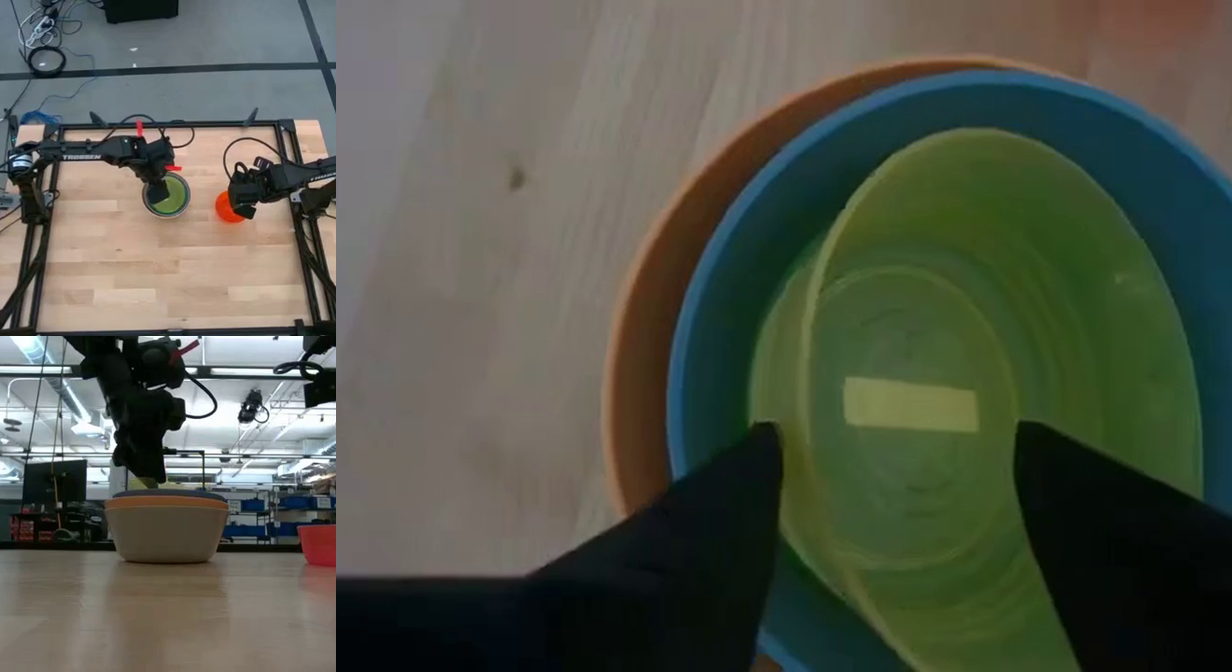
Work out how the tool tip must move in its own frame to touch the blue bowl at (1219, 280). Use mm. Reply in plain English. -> Head 84 mm to the right, 18 mm up and 53 mm forward.
